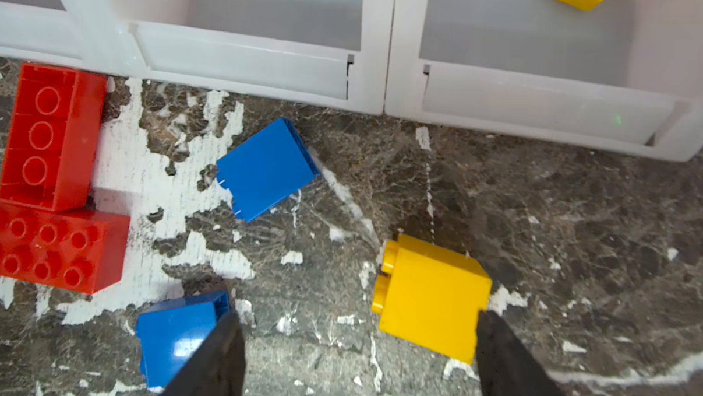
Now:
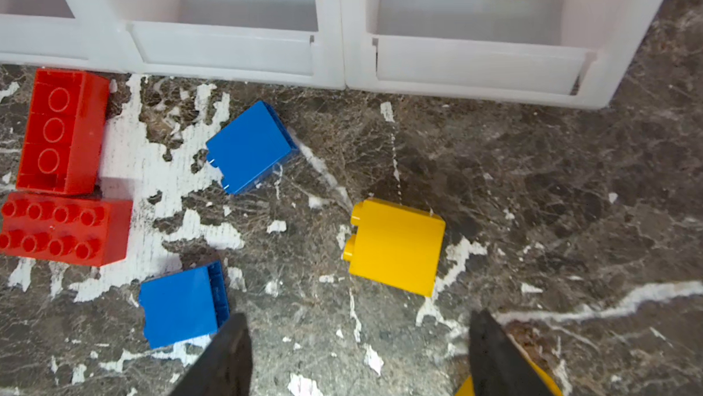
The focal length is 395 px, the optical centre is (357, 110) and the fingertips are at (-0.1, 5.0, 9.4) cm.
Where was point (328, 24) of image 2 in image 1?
[373, 45]
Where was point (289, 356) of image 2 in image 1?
out of view
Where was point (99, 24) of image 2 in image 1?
[96, 20]
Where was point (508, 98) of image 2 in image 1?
[571, 141]
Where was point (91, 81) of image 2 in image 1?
[85, 80]
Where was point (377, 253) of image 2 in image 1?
[412, 310]
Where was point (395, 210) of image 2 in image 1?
[435, 262]
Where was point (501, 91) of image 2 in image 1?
[565, 134]
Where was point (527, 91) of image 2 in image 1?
[595, 137]
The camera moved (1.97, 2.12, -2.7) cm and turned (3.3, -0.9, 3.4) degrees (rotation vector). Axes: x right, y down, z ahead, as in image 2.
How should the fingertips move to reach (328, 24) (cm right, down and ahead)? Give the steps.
In image 1: (373, 45)
Lens distortion: small
Corrected for the turn = (373, 45) rotated by (-3.3, 0.9, -3.4) degrees = (376, 67)
Disparity in x = 376 - 328 = 48 px
Pixels from centre = 376 - 357 = 19 px
Depth = (focal length * move right - pixels from centre * move ahead) / disparity = (395 * 1.97 - 19 * (-2.7)) / 48 = (778.15 - (-51.3)) / 48 = 829.45 / 48 = 17.3 cm
Right of the camera: about -1.3 cm
Down from the camera: about -3.5 cm
Offset = (right, down, depth) - fingertips = (-1.3, -3.5, 17.3) - (-0.1, 5.0, 9.4) = (-1.2, -8.5, 7.9) cm
Between the fingers? no
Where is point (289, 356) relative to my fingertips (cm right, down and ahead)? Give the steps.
In image 1: out of view, so can't triangulate
Depth: about 21.0 cm
Right of the camera: about -3.6 cm
Down from the camera: about 12.3 cm
Offset = (right, down, depth) - fingertips = (-3.6, 12.3, 21.0) - (-0.1, 5.0, 9.4) = (-3.5, 7.3, 11.6) cm
Between the fingers? no
